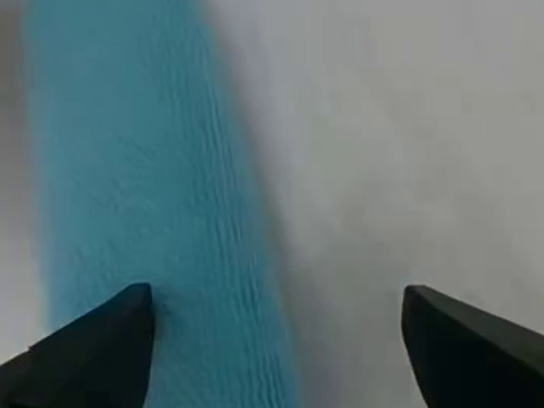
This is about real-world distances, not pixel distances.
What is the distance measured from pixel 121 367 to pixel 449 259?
0.11 m

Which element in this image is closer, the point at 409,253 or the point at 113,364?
the point at 113,364

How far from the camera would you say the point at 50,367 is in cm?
6.6

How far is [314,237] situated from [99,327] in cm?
8.8

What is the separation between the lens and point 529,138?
0.15 meters

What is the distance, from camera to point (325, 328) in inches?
6.05

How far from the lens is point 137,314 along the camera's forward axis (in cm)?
9.0

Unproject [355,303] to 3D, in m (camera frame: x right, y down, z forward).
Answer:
(0.025, 0.030, 0.154)

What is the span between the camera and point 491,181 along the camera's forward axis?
15.5 cm

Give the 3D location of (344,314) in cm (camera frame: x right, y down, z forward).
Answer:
(2.2, 3.4, 15.4)

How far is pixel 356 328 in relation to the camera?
153 mm

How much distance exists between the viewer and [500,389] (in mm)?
78

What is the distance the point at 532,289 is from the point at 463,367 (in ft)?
0.24

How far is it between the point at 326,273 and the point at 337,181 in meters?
0.03

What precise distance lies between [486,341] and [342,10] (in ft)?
0.40

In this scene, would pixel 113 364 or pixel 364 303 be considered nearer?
pixel 113 364

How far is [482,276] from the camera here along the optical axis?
0.15m

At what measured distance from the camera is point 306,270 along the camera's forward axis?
15.6cm

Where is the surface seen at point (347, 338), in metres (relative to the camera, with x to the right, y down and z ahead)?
(0.022, 0.040, 0.153)

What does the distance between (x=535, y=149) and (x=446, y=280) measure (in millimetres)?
46

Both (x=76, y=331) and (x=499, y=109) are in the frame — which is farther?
(x=499, y=109)
